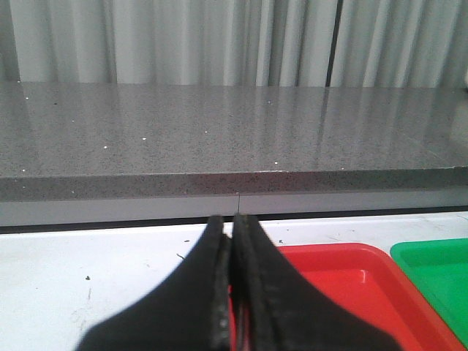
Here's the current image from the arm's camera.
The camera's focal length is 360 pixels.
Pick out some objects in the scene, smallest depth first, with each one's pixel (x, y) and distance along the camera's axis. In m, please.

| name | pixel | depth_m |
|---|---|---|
| red plastic tray | [361, 278] | 0.492 |
| green plastic tray | [439, 269] | 0.516 |

